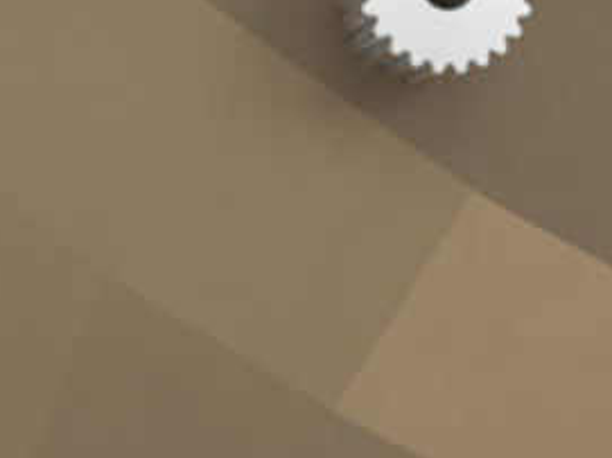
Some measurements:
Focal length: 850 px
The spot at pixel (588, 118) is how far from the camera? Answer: 153 mm
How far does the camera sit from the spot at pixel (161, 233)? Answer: 137 mm
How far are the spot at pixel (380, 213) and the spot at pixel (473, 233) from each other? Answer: 17 mm
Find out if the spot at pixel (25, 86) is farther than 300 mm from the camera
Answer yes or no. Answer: no
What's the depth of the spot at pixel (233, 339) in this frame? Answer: 140 mm
